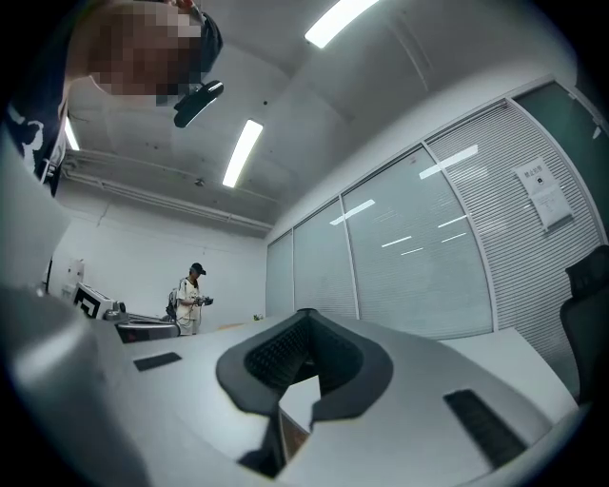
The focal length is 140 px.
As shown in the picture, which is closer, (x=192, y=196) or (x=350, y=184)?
(x=350, y=184)

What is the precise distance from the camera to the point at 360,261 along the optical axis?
138.0 centimetres

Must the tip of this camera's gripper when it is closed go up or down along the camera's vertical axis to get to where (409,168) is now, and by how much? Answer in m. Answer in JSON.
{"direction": "up", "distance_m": 0.737}

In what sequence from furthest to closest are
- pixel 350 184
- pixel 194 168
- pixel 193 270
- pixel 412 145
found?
pixel 194 168, pixel 193 270, pixel 350 184, pixel 412 145

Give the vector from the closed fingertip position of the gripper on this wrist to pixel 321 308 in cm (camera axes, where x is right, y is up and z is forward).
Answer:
(17.8, -76.4, 155.4)

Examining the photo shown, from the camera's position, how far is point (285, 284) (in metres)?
2.376

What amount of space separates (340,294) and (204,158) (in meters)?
3.509

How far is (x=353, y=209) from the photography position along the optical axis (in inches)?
61.79

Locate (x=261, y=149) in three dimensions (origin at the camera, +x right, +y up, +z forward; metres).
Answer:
(-0.865, 1.738, 2.376)

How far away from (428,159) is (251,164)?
291.9cm

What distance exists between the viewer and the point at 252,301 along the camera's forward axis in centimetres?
278.8

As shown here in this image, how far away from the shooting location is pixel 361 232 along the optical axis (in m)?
1.435

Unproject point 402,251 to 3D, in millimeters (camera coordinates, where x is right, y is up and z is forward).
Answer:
(792, -80, 1062)

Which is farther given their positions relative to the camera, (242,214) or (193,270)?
(242,214)

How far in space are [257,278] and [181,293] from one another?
1.559m

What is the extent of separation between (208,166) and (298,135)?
2.034 meters

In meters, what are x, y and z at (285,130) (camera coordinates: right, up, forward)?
(-0.359, 1.886, 2.072)

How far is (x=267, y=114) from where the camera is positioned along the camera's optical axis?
1.803m

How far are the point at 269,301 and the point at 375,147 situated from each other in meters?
3.080

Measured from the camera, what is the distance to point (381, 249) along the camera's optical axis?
122.4cm

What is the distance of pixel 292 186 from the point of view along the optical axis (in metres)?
2.901

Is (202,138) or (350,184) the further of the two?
(202,138)

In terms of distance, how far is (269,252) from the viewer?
10.450 ft

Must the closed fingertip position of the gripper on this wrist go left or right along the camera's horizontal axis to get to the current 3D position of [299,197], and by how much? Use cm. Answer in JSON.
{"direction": "left", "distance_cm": 13.9}

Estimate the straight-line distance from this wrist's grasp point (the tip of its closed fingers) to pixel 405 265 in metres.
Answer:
1.226

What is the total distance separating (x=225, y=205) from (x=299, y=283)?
8.209 ft

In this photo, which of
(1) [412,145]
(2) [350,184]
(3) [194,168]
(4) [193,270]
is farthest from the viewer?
(3) [194,168]
